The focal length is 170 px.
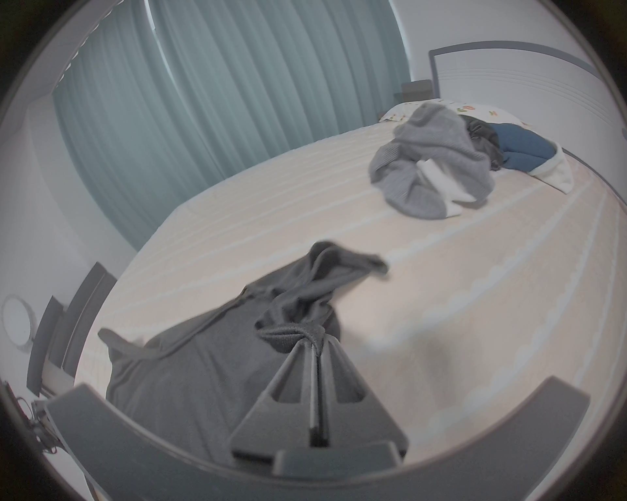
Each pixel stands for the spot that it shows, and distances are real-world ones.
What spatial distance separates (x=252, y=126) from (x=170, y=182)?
0.88m

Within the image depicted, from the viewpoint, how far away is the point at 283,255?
23.1cm

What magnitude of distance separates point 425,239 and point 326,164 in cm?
39.2

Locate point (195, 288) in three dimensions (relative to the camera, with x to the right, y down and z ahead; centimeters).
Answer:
(-19.6, 6.4, 24.4)

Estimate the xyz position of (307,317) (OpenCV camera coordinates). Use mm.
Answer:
(-5, 58, 142)

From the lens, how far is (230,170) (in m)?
1.20

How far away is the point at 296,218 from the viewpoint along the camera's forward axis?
0.29m

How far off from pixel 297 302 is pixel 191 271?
10.55 inches

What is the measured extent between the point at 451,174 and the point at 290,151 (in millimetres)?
879

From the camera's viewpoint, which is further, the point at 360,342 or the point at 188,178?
the point at 188,178

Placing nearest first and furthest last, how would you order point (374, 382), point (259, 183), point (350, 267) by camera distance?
point (374, 382)
point (350, 267)
point (259, 183)

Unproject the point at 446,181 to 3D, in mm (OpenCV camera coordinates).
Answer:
(186, -96, 186)

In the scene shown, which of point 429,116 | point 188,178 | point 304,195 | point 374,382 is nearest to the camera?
point 374,382

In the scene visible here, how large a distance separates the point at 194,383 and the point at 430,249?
294 millimetres

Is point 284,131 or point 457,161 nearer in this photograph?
point 457,161

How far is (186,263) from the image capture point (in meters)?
0.32

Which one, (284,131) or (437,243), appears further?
(284,131)

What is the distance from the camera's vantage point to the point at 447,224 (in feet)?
0.58

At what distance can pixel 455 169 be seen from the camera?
0.17 meters

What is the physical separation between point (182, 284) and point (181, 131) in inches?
54.78

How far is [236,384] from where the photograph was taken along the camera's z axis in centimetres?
11.9

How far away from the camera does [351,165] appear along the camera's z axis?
0.40 m

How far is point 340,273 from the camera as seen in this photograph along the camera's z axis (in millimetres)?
156
